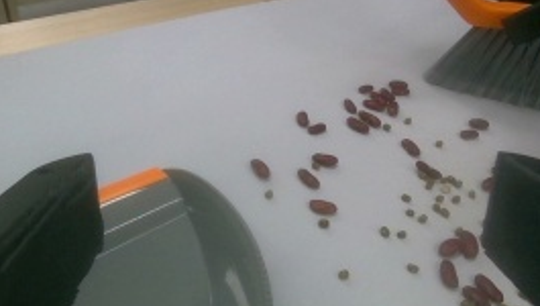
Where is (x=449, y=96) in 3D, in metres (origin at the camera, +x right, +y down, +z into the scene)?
(0.149, -0.047, 0.374)

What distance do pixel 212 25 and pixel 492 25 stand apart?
9.35 inches

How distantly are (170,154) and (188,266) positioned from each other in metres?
0.09

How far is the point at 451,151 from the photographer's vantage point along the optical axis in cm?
31.3

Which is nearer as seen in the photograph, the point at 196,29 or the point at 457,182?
the point at 457,182

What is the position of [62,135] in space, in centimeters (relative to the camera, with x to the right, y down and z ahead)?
(-13.1, -1.1, 27.2)

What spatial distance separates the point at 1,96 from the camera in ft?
0.96

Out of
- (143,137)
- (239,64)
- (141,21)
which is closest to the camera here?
(143,137)

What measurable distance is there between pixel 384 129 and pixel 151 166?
0.545 ft

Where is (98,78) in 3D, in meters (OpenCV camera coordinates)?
(-0.129, -0.056, 0.325)

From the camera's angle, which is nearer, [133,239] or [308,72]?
[133,239]

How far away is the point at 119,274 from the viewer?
7.89 inches

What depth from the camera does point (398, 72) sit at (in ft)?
1.30

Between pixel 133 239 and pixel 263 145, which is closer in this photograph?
pixel 133 239

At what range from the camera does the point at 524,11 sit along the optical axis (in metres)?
0.33

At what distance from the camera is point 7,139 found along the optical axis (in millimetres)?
262

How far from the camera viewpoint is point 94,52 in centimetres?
35.1

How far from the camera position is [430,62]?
41.9 centimetres

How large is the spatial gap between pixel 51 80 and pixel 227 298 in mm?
216

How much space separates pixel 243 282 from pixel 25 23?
360 mm

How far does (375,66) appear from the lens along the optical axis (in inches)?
15.63

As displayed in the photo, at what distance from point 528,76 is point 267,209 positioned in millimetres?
299

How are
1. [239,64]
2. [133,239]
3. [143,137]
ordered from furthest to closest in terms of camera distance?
[239,64] > [143,137] > [133,239]
